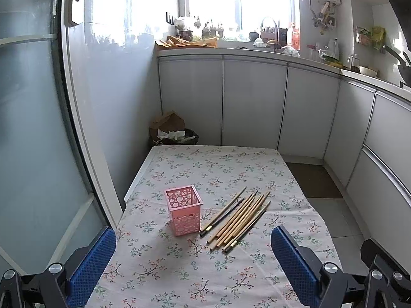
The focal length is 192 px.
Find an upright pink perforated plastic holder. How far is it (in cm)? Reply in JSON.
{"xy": [185, 210], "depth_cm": 42.2}
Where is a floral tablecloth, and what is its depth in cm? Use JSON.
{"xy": [182, 295], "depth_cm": 33.4}
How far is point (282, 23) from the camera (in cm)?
113.9
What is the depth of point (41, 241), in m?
0.244
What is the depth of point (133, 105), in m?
0.816
